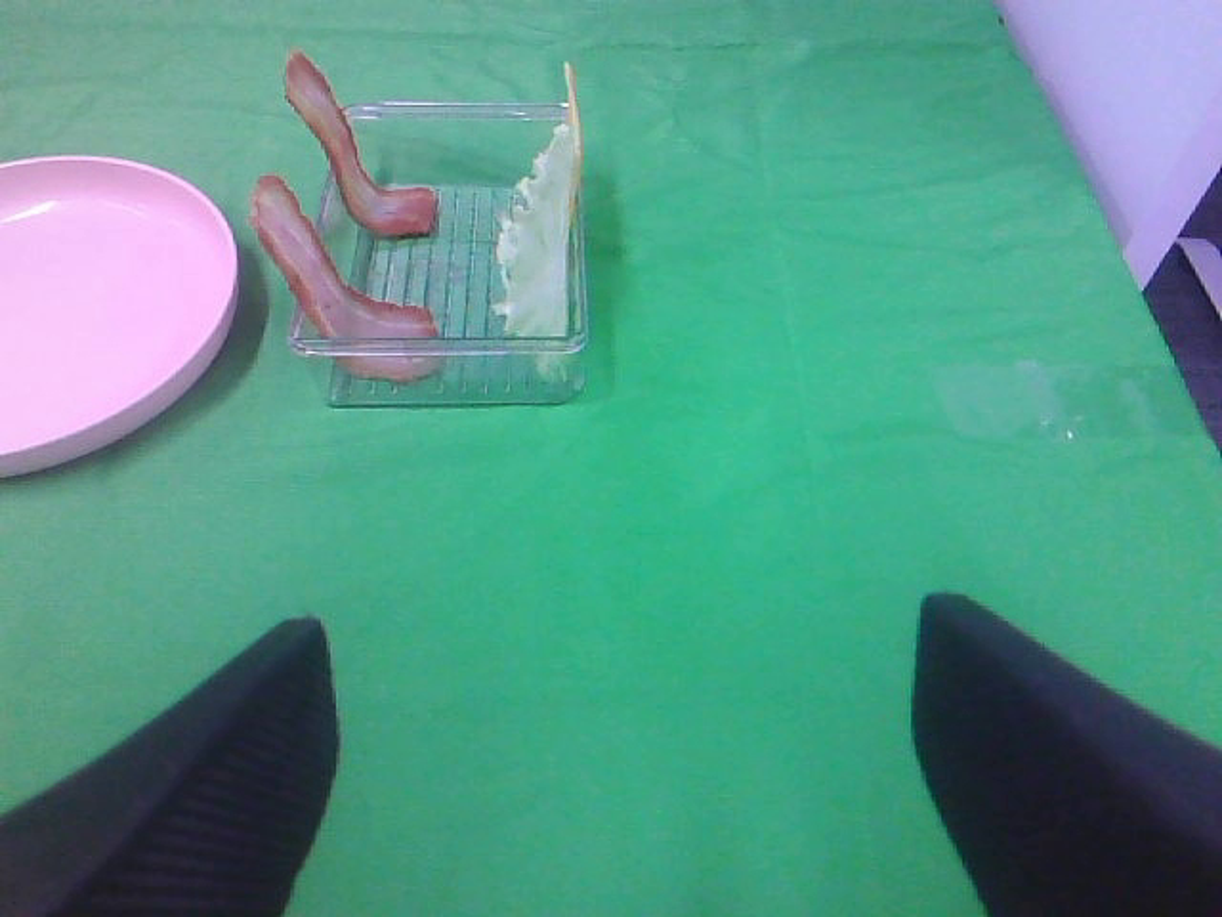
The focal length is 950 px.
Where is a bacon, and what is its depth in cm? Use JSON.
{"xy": [388, 211], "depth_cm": 53.2}
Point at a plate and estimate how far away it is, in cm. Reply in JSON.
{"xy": [117, 249], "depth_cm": 51.0}
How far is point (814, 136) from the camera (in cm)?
61.4
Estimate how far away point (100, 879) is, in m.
0.067
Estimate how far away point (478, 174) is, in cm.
57.2
